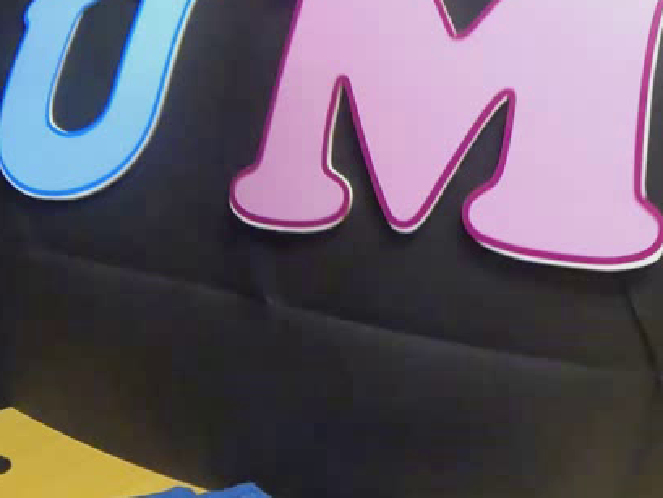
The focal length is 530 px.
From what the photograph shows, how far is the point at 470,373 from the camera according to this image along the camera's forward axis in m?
0.40

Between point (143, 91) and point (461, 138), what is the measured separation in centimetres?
33.1

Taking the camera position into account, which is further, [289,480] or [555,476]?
[289,480]

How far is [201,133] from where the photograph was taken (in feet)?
1.55

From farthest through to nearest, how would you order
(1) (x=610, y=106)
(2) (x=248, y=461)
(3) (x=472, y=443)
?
(2) (x=248, y=461) → (3) (x=472, y=443) → (1) (x=610, y=106)

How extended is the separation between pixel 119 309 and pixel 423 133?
0.37m

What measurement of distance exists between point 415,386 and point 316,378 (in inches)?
3.54

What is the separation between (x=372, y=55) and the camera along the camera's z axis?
0.40m

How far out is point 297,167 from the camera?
1.426 ft

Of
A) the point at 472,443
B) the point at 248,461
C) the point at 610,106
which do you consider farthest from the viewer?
the point at 248,461

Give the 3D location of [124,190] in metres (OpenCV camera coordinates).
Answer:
(-0.222, -0.067, 0.514)

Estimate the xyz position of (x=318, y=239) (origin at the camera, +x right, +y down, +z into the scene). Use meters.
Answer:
(-0.011, -0.009, 0.434)

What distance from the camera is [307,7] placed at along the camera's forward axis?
0.42 meters

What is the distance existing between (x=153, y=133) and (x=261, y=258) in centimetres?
18.6

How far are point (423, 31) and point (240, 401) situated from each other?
397mm

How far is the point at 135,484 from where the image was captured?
1.780 feet

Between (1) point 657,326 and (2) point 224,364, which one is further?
(2) point 224,364

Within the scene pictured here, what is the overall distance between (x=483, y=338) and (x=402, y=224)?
115mm

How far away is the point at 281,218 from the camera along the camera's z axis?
445mm

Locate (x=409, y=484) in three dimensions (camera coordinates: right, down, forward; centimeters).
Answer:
(5.5, 23.8, 43.9)

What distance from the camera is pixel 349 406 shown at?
0.45 metres

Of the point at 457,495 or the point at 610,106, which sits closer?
the point at 610,106

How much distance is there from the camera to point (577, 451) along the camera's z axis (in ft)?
1.22
